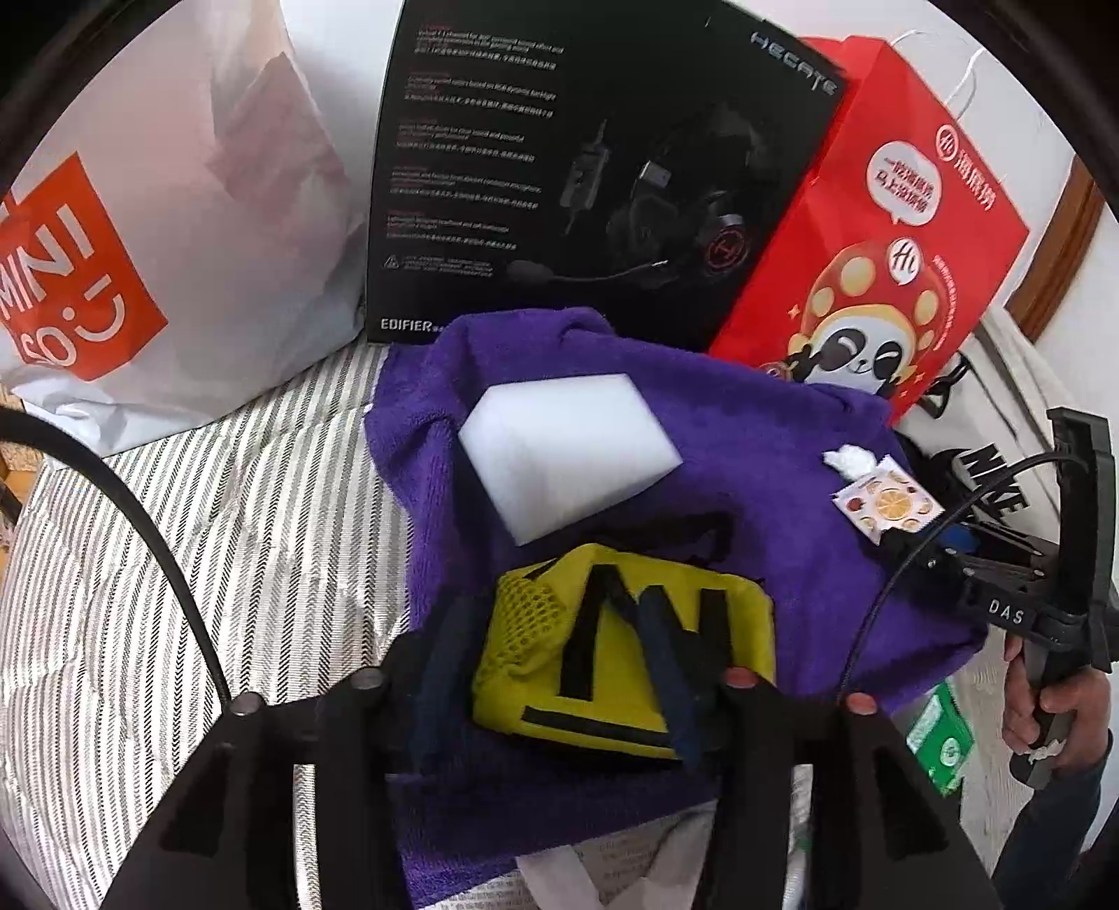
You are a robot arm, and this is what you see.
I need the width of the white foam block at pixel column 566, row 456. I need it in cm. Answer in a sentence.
Width-wise, the white foam block at pixel column 566, row 456 comes in at 5.3 centimeters.

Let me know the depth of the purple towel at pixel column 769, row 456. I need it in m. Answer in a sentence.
Relative to the camera, the purple towel at pixel column 769, row 456 sits at a depth of 0.247 meters.

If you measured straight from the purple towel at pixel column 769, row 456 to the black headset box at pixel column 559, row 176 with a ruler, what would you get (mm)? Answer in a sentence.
The actual distance between the purple towel at pixel column 769, row 456 and the black headset box at pixel column 559, row 176 is close to 202 millimeters.

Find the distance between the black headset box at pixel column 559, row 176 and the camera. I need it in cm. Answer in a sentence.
From where the picture was taken, the black headset box at pixel column 559, row 176 is about 15.9 centimeters away.

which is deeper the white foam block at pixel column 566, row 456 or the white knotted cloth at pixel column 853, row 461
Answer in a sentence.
Depth comparison of the white foam block at pixel column 566, row 456 and the white knotted cloth at pixel column 853, row 461: the farther is the white knotted cloth.

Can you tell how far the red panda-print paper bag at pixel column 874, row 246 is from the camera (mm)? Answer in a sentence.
Seen from the camera, the red panda-print paper bag at pixel column 874, row 246 lies at a depth of 178 millimeters.

